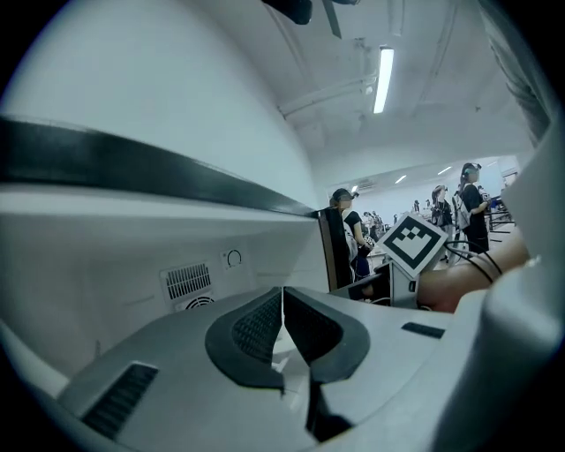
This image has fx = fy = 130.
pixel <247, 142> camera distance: 65.0 centimeters
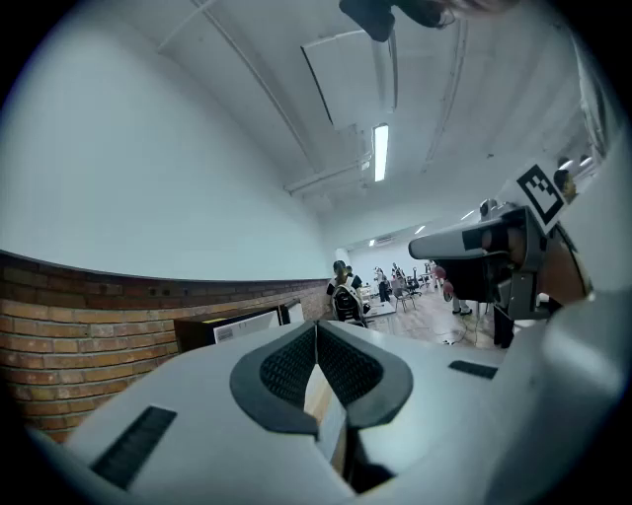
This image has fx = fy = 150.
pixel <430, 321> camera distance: 259.9 centimeters
